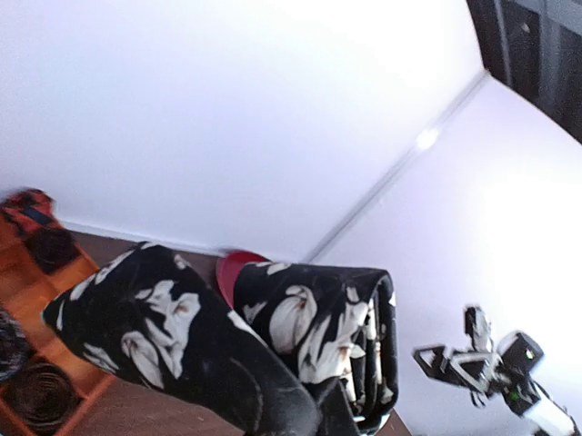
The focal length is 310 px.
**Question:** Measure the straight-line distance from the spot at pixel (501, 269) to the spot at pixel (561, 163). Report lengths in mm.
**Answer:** 372 millimeters

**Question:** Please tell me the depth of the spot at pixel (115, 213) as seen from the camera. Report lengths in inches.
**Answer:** 21.3 inches

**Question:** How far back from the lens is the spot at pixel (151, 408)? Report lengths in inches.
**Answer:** 14.2 inches

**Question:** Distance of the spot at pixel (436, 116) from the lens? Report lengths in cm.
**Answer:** 84.1 centimeters

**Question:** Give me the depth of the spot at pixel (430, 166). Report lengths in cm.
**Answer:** 94.2 centimeters

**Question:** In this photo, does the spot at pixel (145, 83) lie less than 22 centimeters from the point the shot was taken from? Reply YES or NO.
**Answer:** NO

